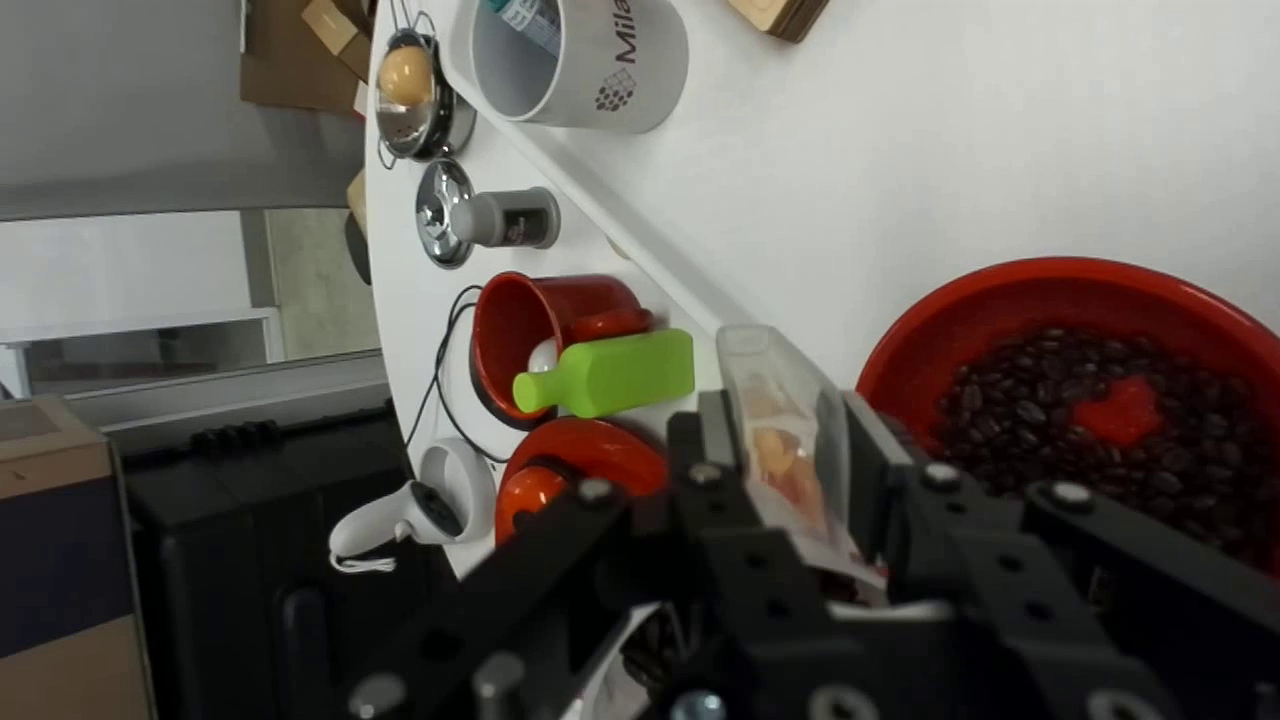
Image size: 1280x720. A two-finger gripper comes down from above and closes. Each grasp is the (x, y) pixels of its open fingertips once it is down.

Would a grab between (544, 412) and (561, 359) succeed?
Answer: No

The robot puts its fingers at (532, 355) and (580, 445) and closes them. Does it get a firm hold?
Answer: Yes

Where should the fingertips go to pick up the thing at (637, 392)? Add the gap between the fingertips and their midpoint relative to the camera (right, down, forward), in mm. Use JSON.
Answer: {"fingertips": [[524, 263], [557, 412]], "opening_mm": 90, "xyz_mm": [-57, -13, 431]}

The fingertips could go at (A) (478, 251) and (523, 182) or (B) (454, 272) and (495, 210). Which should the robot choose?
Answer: A

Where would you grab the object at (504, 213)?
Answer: [[498, 177], [503, 259]]

